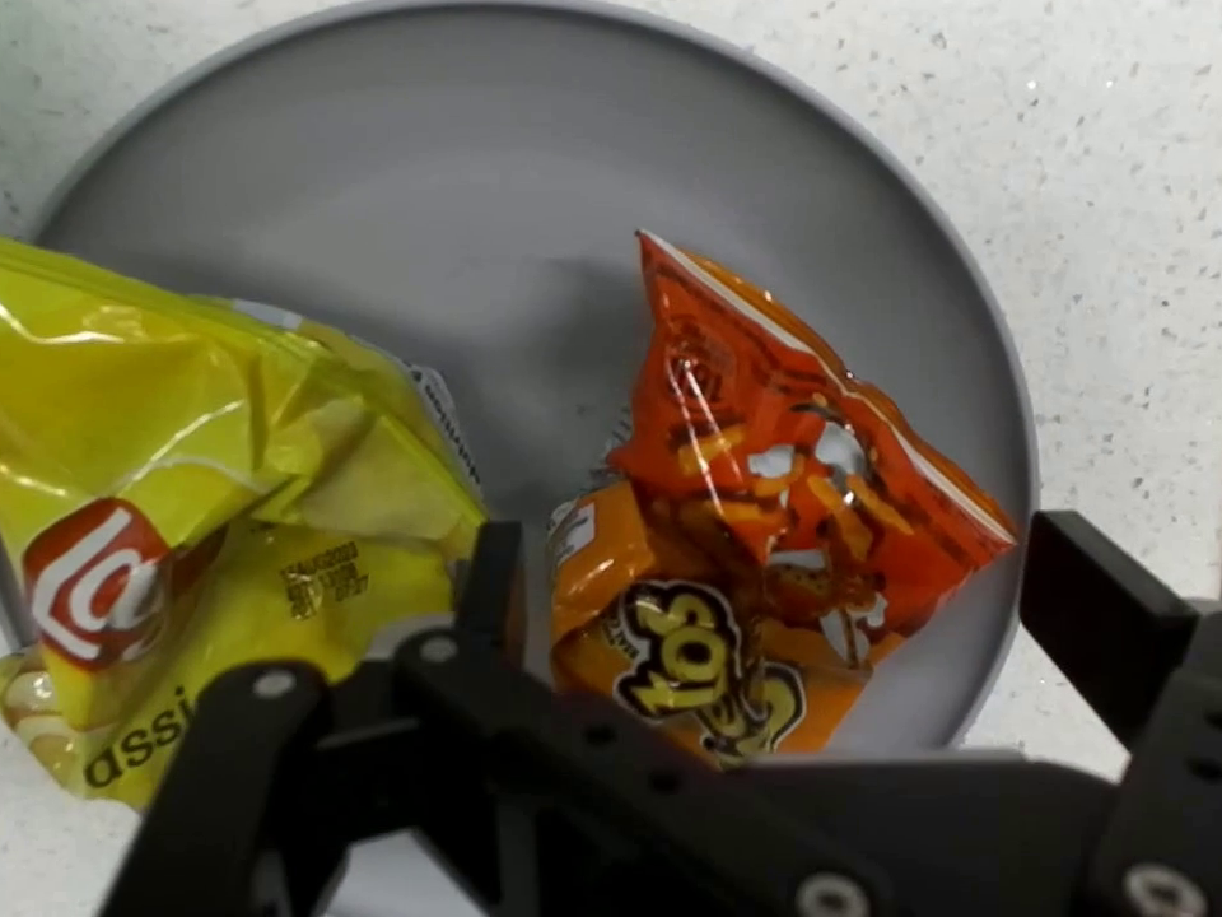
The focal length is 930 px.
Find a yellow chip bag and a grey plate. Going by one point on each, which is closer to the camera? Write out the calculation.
Yellow chip bag: at (232, 498), depth ≈ 16.4 cm
Grey plate: at (396, 173), depth ≈ 21.4 cm
Comparison: 16.4 < 21.4
Closer: yellow chip bag
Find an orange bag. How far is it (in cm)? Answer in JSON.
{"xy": [780, 536], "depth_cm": 18.4}
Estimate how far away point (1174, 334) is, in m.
0.230
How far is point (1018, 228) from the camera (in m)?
0.221
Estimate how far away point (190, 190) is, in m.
0.215
